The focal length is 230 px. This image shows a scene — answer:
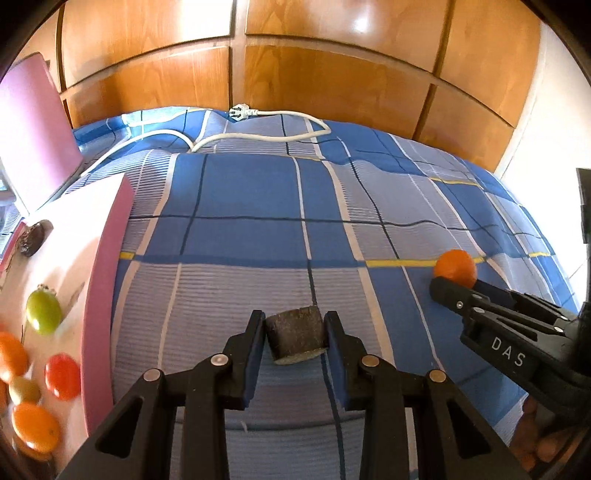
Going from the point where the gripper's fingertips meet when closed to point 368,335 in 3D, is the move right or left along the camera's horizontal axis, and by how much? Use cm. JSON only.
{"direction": "right", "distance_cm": 4.8}

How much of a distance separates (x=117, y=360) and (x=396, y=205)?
28.4 cm

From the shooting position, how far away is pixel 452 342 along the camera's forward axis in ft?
0.424

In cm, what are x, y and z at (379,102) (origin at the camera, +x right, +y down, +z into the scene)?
(16.8, -30.5, 34.6)

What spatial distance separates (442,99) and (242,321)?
559 mm

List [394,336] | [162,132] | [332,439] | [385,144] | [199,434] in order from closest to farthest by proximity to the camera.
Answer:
1. [199,434]
2. [332,439]
3. [394,336]
4. [162,132]
5. [385,144]

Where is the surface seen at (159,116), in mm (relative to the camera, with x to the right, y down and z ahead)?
(-241, -253, 296)

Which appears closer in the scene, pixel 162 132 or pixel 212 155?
pixel 212 155

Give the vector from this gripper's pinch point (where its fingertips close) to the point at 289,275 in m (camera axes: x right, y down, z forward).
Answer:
(-0.003, -0.022, 0.026)

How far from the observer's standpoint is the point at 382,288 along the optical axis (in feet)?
0.519

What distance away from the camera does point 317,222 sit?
7.72 inches

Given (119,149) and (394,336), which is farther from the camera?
(119,149)

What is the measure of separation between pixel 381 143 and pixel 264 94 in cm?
22.0

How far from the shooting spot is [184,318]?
0.409 feet

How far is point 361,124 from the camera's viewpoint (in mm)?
385

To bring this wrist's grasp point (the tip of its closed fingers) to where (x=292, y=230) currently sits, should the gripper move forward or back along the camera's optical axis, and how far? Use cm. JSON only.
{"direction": "forward", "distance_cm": 5.4}

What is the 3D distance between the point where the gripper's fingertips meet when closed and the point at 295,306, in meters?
0.012

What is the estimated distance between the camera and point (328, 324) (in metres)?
0.102

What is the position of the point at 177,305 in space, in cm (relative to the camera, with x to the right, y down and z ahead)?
(-7.4, 3.1, 12.9)

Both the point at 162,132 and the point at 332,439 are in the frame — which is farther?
the point at 162,132

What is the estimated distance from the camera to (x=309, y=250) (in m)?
0.174

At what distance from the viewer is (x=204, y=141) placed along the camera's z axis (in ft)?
0.701

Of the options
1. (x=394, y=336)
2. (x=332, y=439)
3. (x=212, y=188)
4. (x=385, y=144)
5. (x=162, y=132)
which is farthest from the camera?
(x=385, y=144)

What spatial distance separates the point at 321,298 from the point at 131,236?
0.535 feet

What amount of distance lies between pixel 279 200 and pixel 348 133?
21.7 centimetres

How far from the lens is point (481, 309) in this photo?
0.272 feet

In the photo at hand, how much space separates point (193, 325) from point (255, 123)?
30.4 cm
